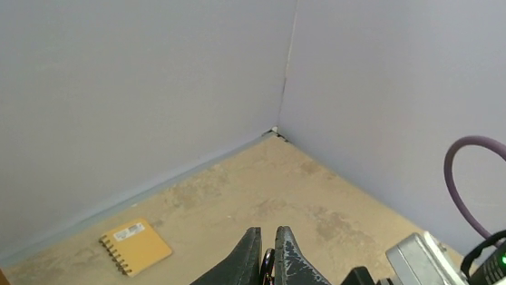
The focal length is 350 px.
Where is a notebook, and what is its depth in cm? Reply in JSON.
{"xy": [134, 245], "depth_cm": 60.7}
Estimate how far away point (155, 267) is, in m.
0.593
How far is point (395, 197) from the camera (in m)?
0.823
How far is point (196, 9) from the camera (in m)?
0.612
